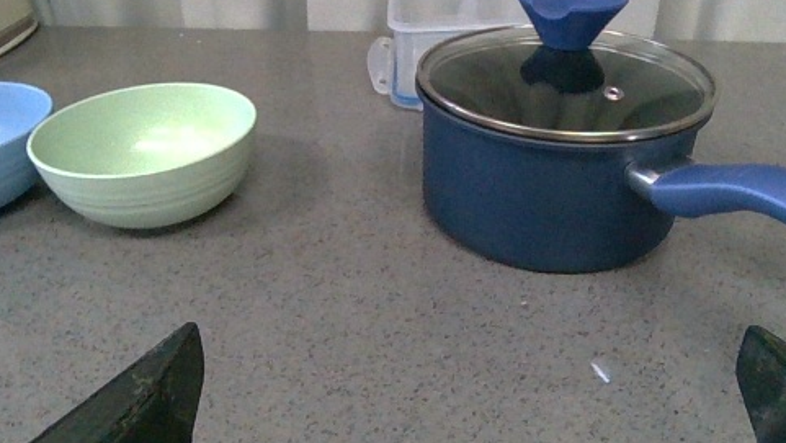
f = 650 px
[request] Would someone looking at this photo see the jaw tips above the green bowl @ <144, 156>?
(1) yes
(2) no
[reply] (2)
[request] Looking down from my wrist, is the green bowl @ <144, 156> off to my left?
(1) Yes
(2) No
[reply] (1)
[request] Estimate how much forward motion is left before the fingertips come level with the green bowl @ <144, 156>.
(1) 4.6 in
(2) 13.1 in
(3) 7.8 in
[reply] (2)
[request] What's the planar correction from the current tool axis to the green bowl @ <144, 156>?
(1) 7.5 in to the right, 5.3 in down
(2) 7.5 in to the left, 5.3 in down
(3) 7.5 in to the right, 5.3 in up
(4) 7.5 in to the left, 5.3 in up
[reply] (2)
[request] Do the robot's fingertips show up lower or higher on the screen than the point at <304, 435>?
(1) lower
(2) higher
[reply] (2)
